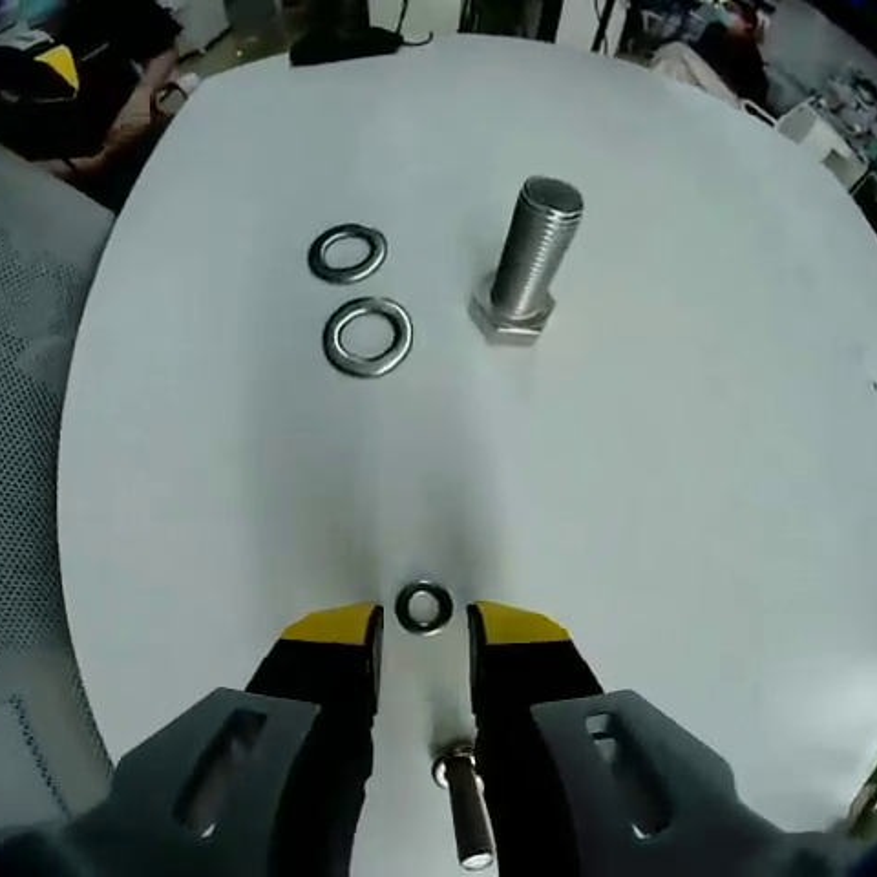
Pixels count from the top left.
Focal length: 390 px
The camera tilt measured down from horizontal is 75°.
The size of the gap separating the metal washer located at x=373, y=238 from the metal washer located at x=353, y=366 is 1 cm.
